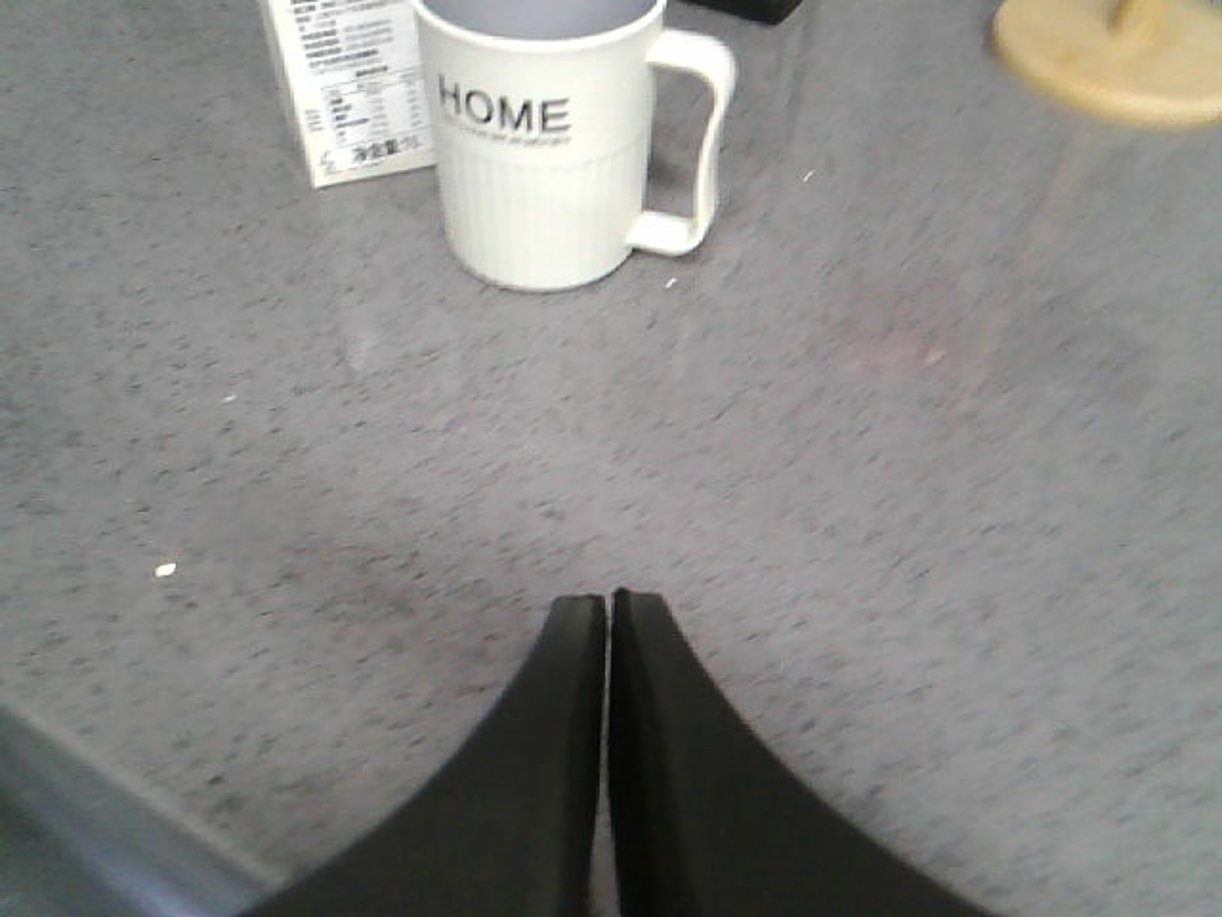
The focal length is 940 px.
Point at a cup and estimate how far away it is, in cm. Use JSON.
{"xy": [541, 85], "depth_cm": 28.5}
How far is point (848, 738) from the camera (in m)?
0.238
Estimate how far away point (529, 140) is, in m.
0.300
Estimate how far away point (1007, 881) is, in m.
0.218
